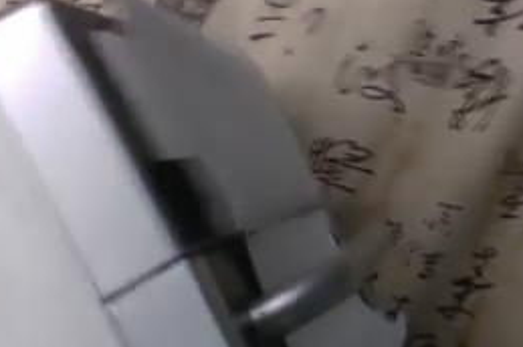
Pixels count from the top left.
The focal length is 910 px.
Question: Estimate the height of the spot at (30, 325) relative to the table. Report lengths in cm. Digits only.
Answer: 26.0

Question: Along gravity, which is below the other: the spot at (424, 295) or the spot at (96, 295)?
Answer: spot at (424, 295)

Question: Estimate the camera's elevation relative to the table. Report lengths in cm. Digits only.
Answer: 48.4

